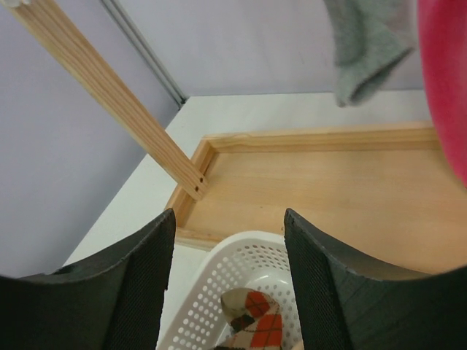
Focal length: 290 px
Tell me whether the red towel at x=441, y=17 is left or right of the end effector.
=> Right, that's it.
How much reach is still needed along the approach axis to get level with the red towel at x=441, y=17? (Unit: inches)
=> Around 8.0 inches to go.
